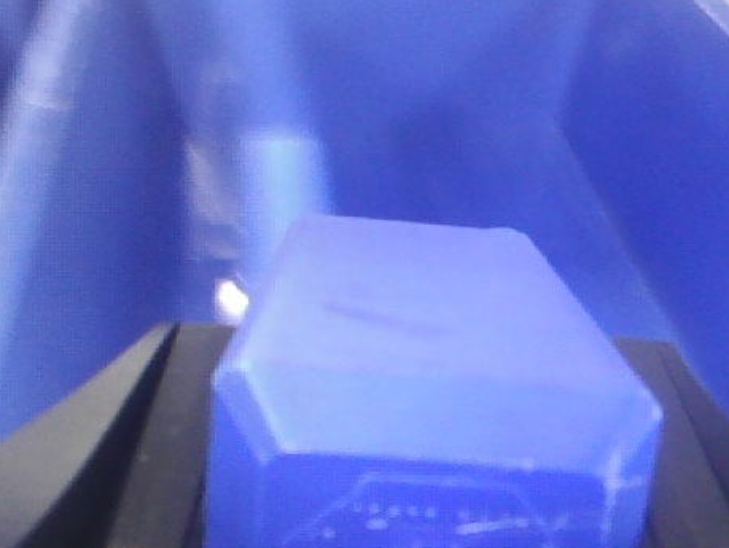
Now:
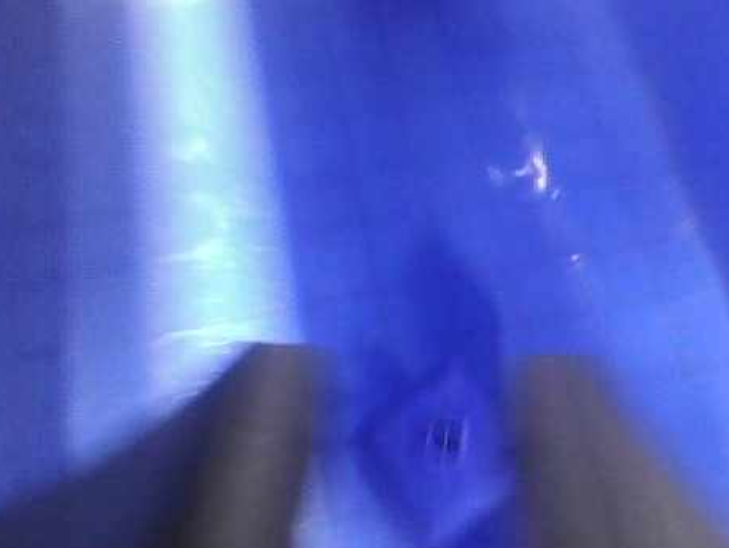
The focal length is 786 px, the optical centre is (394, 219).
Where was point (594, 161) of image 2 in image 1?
[573, 257]
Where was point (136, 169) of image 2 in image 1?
[231, 240]
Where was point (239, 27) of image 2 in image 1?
[311, 162]
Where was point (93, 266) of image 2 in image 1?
[197, 296]
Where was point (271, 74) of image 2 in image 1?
[333, 190]
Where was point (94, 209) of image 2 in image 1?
[199, 262]
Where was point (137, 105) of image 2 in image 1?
[234, 203]
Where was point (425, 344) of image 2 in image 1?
hidden
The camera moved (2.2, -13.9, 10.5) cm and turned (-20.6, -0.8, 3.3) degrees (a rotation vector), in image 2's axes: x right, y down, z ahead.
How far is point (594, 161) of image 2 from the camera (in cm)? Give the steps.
Match in image 1: (573, 257)
Lens distortion: small
Without the rotation = (573, 257) rotated by (20.6, 0.8, -3.3) degrees = (588, -46)
Parallax in y = -46 - 161 = -207 px
Pixels from centre = -46 - 219 = -265 px
Depth = (focal length × move down - pixels from centre × move ahead) / parallax = (786 × (-13.9) - (-265) × 10.5) / (-207) = (-10925.4 - (-2782.5)) / (-207) = -8142.9 / (-207) = 39.3 cm
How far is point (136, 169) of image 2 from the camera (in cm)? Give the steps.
Match in image 1: (231, 240)
Lens distortion: small
Without the rotation = (231, 240) rotated by (20.6, 0.8, -3.3) degrees = (227, -42)
Parallax in y = -42 - 169 = -211 px
Pixels from centre = -42 - 219 = -261 px
Depth = (focal length × move down - pixels from centre × move ahead) / parallax = (786 × (-13.9) - (-261) × 10.5) / (-211) = (-10925.4 - (-2740.5)) / (-211) = -8184.9 / (-211) = 38.8 cm
